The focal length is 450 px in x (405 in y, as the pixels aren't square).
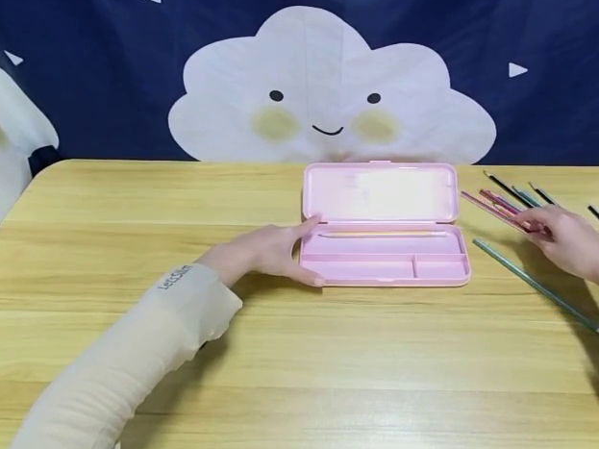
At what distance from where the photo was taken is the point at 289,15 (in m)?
0.485

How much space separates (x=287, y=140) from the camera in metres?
0.645

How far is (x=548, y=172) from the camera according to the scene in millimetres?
625

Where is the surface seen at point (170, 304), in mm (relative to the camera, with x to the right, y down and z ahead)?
(-100, 69, 375)

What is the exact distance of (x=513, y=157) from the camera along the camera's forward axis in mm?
633

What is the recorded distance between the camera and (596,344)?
18.05 inches

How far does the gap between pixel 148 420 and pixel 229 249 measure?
0.620 ft

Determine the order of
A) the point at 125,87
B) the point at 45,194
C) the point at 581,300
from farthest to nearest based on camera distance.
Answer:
the point at 45,194
the point at 125,87
the point at 581,300

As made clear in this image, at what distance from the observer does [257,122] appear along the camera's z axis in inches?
24.47

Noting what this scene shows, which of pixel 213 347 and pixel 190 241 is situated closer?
pixel 213 347

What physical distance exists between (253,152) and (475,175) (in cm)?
32.8

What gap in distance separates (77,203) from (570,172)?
2.286ft

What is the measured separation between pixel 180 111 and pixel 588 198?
0.575 metres

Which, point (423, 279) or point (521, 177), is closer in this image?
point (423, 279)

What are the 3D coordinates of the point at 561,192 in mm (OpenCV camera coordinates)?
(366, -49, 597)

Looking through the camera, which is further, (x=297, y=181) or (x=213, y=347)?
(x=297, y=181)

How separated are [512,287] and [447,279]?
0.074 m

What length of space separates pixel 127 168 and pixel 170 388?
0.372m

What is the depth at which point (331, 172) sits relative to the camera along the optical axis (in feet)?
1.931

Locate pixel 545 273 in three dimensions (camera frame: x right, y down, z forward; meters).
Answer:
(0.292, 0.065, 0.518)

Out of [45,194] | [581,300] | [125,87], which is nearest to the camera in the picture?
[581,300]

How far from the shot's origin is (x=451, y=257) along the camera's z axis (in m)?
0.540

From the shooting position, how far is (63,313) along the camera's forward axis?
546 mm
